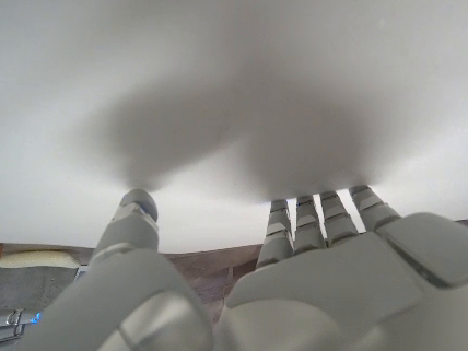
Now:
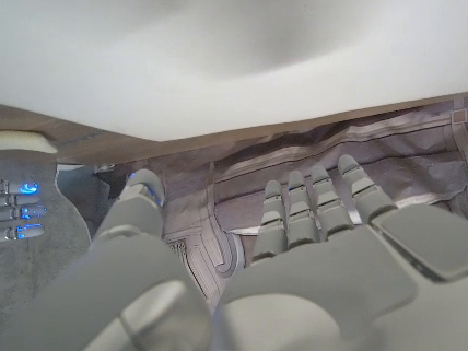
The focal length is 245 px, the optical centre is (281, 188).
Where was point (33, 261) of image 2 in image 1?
out of view
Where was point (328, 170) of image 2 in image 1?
hidden
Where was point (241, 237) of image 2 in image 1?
out of view
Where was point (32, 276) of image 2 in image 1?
out of view
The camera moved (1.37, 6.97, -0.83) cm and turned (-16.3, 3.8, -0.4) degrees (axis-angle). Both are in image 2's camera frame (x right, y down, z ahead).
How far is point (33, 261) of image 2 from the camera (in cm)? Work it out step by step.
Same point in image 1: out of view, so can't triangulate
Depth by eye: about 72.8 cm
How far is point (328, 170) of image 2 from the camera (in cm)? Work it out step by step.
Same point in image 1: hidden, so can't triangulate
Depth by eye: about 55.4 cm
